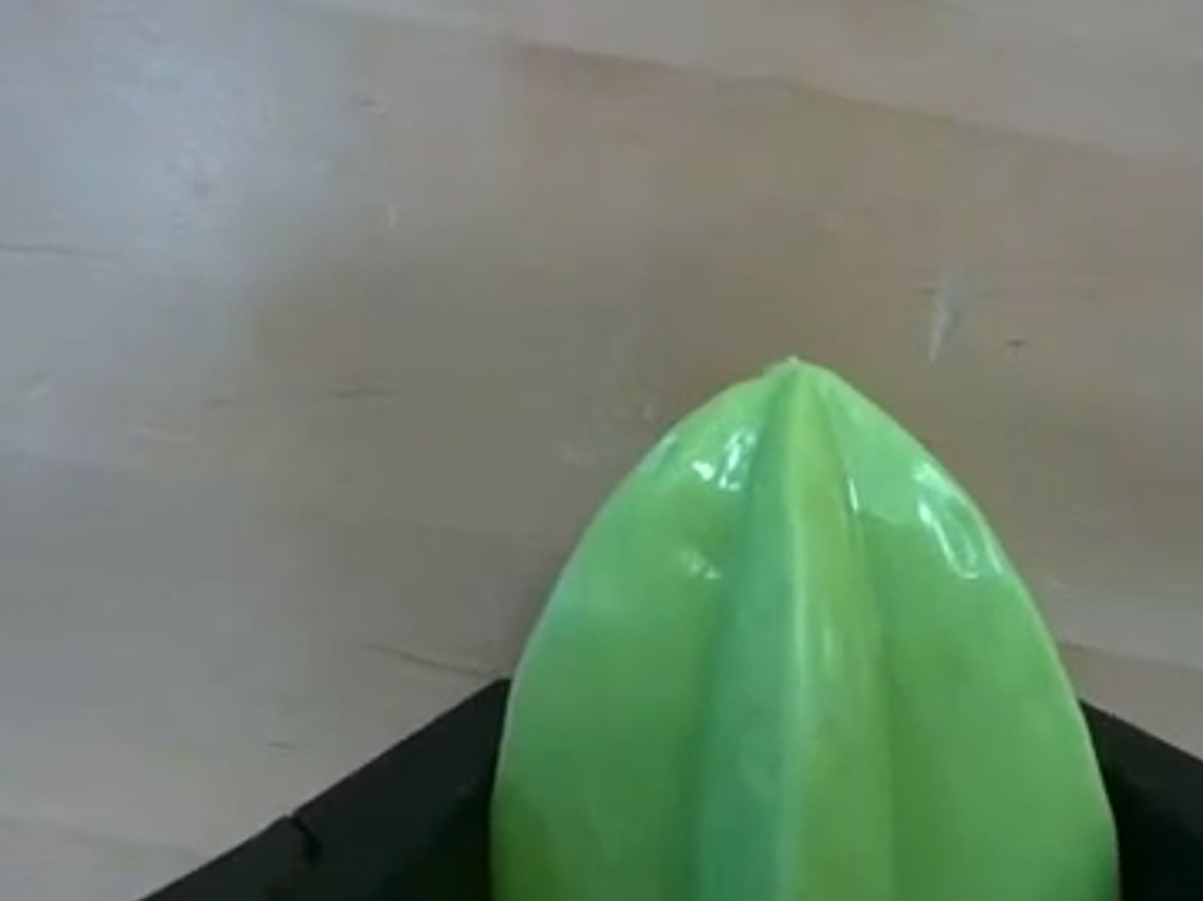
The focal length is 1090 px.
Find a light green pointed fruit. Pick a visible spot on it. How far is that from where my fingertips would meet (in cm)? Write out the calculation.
Where the fingertips would meet: at (791, 739), depth: about 11.0 cm
Light green pointed fruit: at (804, 835), depth: about 7.5 cm
Forward = object depth - fingertip depth = 7.5 - 11.0 = -3.5 cm
Right of the fingertips: about -0.2 cm
Down from the fingertips: about 0.1 cm
Total distance = sqrt(forward^2 + right^2 + down^2) = sqrt((-3.5)^2 + (-0.2)^2 + 0.1^2) = 3.5 cm
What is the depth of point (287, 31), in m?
0.088
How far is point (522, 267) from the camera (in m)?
0.095
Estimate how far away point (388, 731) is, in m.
0.117
